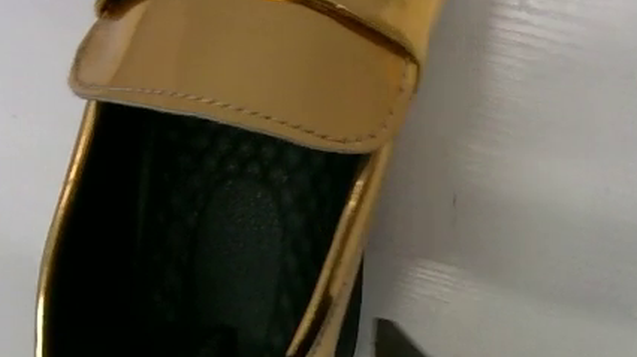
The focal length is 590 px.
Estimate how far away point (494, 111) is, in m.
0.176
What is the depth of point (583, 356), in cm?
18.9
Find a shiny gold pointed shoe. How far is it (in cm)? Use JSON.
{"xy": [247, 69], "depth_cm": 11.6}
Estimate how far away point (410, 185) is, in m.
0.192
